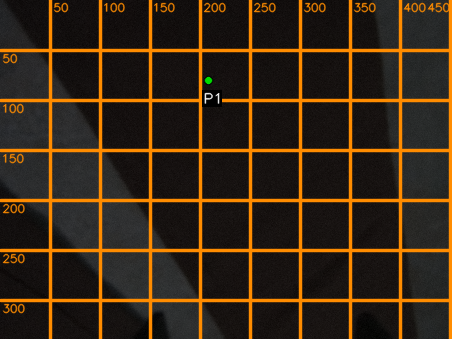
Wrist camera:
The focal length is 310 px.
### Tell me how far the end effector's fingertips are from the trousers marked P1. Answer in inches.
6 inches

